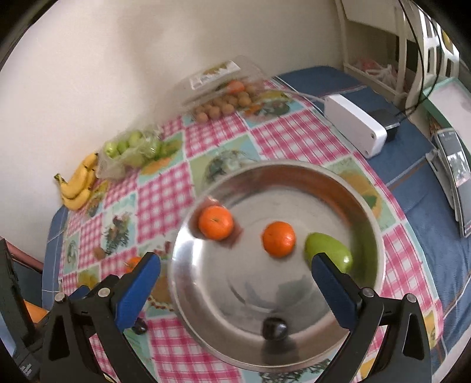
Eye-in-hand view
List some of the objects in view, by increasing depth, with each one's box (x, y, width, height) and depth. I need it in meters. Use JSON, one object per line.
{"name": "green mango", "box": [304, 232, 49, 41], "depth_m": 0.157}
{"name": "metal bowl", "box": [169, 161, 215, 211], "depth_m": 0.171}
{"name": "white power adapter box", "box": [324, 94, 63, 65], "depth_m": 0.181}
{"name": "clear plastic fruit container", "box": [165, 56, 103, 67], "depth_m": 0.282}
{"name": "small brown fruit", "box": [246, 85, 11, 11], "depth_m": 0.311}
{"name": "clear plastic fruit container", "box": [96, 115, 66, 65], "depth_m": 0.314}
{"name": "small brown fruit", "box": [238, 97, 14, 11], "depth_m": 0.329}
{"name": "green mango", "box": [141, 138, 21, 21], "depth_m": 0.335}
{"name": "small brown fruit", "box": [227, 95, 12, 13], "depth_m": 0.336}
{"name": "small brown fruit", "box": [221, 104, 14, 11], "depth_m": 0.337}
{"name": "green mango", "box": [123, 153, 23, 15], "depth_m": 0.340}
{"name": "small brown fruit", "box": [208, 106, 13, 14], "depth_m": 0.343}
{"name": "small brown fruit", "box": [195, 112, 14, 11], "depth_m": 0.348}
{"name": "small brown fruit", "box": [212, 97, 13, 11], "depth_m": 0.351}

